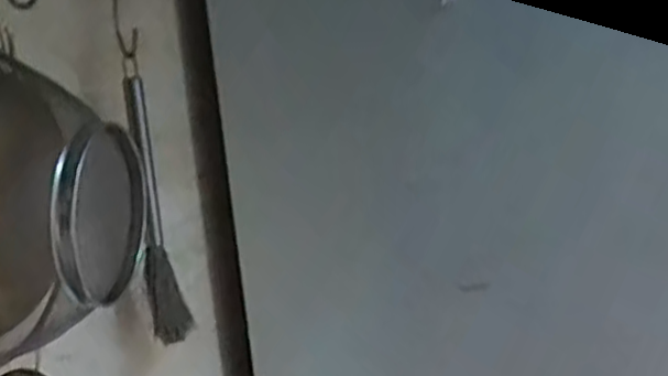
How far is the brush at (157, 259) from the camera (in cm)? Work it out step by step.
Edges: (123, 61), (183, 340)
Real size across the line of sight ≈ 23.4 cm
Apparent size = sqrt((183 - 123)^2 + (340 - 61)^2) = 285 px
Focal length ≈ 830 px
Depth = focal length * real size / apparent size = 830 * 23.4 / 285 = 68.1 cm
